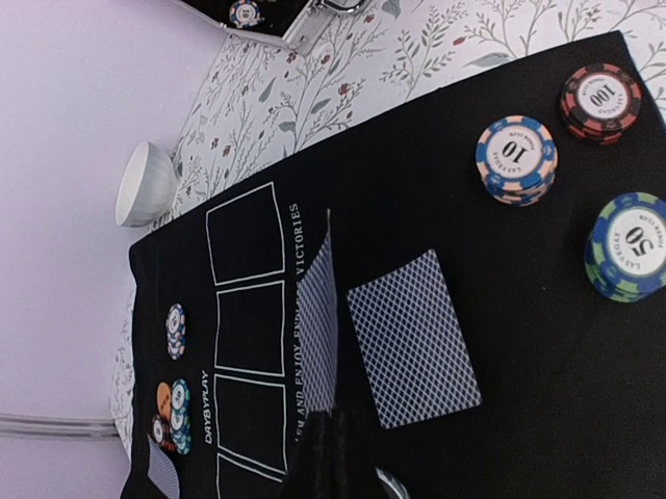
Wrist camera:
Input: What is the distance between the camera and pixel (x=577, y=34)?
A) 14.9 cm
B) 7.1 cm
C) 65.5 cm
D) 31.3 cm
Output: A
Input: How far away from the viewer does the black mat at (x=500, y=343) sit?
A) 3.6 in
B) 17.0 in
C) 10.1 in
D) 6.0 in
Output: D
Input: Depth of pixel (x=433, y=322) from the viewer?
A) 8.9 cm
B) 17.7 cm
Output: B
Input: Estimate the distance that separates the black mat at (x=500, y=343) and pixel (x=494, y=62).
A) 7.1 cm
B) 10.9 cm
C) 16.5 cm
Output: C
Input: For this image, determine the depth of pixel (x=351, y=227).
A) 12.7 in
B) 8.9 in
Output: B
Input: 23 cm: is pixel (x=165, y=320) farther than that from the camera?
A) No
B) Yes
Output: B
